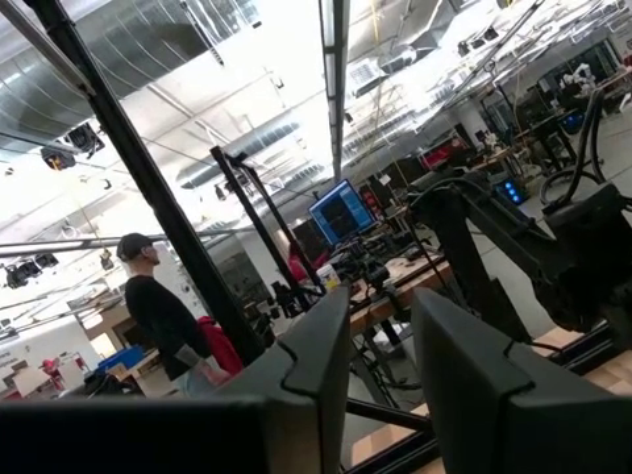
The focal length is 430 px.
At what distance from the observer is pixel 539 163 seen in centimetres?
572.8

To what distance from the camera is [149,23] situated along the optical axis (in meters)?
2.43

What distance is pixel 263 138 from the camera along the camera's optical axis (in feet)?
18.12

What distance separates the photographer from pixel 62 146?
141.11 inches

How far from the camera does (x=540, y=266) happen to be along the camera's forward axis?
434 millimetres

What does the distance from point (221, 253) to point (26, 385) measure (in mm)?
2302

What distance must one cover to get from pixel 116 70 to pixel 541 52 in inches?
211.46

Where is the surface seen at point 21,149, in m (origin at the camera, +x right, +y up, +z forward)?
(-1.850, 0.553, 2.800)

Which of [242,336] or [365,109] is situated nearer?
[242,336]

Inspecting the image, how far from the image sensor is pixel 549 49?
216.73 inches

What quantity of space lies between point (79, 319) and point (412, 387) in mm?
4525

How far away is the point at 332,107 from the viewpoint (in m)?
4.42

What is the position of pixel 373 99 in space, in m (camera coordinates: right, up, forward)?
(0.784, 1.868, 5.724)

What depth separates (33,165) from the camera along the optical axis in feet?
11.86

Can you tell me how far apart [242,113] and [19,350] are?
366.5cm

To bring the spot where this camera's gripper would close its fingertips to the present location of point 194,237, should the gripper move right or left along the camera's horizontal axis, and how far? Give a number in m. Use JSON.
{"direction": "left", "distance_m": 0.216}

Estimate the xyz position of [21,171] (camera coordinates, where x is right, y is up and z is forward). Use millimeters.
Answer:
(-2389, 532, 3619)

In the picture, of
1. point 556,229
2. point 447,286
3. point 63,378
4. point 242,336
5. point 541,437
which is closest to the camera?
point 541,437

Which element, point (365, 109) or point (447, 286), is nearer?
point (447, 286)

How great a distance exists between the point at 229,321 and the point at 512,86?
6129 mm

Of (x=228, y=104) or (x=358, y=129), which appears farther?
(x=358, y=129)

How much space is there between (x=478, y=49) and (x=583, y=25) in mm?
1360

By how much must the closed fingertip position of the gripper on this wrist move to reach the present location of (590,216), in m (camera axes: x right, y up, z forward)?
(0.232, 0.036, 0.261)

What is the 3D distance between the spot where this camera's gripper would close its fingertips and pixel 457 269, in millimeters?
573

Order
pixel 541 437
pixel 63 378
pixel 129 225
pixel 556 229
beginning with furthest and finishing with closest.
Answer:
pixel 129 225 → pixel 63 378 → pixel 556 229 → pixel 541 437

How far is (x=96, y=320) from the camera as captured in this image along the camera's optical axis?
5472 millimetres

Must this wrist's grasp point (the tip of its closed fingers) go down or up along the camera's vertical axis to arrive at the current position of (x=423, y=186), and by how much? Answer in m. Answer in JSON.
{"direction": "up", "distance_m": 0.092}
